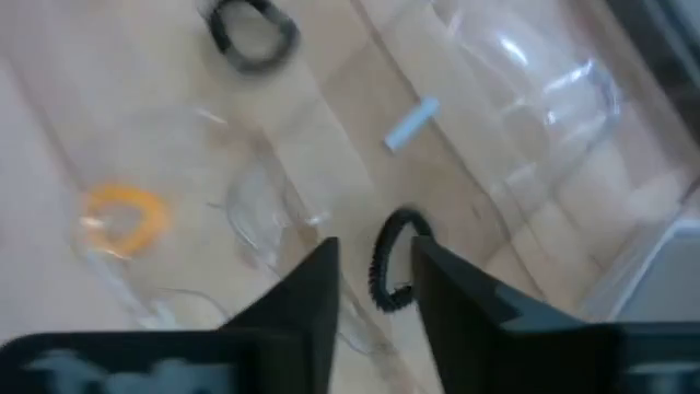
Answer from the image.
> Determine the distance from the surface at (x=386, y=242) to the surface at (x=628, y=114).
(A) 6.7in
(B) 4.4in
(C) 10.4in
A
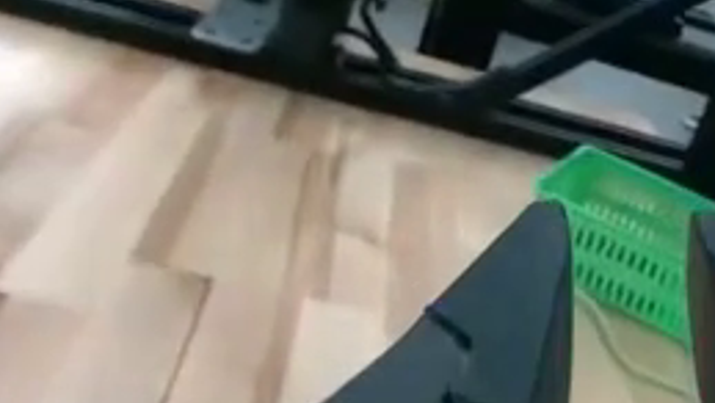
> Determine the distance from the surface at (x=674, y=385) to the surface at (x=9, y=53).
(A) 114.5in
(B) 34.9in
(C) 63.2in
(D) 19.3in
D
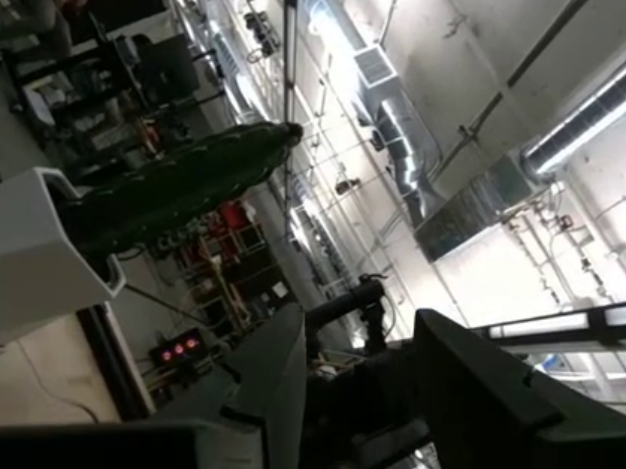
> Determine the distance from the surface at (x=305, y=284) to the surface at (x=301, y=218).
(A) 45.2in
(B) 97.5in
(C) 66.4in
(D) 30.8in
D
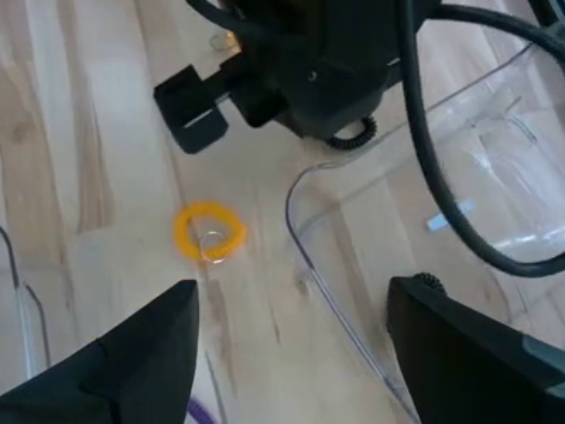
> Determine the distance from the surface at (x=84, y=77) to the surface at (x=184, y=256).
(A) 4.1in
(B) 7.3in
B
